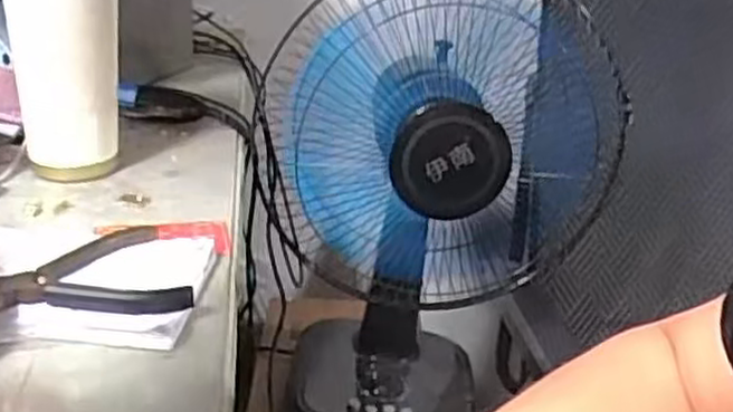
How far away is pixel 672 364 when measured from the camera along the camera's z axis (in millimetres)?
356

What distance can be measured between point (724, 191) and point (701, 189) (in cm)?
3.3

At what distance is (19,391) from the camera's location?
39.8 cm

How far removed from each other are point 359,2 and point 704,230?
66.6 centimetres

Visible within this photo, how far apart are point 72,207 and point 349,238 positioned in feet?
0.917

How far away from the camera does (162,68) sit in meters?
0.905

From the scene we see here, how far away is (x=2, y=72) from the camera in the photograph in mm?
713

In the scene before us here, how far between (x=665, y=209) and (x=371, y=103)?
1.886ft

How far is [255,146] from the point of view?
75.7 centimetres

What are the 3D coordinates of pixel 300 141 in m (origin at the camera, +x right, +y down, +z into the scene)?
(-0.060, -0.058, 0.759)

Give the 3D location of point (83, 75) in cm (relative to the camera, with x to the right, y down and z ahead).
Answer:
(-21.3, -9.8, 62.7)

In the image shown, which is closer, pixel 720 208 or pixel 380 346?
pixel 380 346

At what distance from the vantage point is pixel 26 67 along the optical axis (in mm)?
613

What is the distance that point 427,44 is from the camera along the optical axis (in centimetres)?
77.9

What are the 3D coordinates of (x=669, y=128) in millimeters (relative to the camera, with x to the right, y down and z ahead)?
(397, -101, 1129)

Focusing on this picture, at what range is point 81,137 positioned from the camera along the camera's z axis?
0.643 meters

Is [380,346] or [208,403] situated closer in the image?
[208,403]

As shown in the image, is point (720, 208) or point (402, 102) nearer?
point (402, 102)

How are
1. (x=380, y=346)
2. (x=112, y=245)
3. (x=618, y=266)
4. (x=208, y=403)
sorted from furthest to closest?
(x=618, y=266), (x=380, y=346), (x=112, y=245), (x=208, y=403)

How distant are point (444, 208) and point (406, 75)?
129 mm

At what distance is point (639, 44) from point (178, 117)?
645 millimetres

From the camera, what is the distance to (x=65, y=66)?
0.619m

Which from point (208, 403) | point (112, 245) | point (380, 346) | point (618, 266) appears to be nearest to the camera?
point (208, 403)
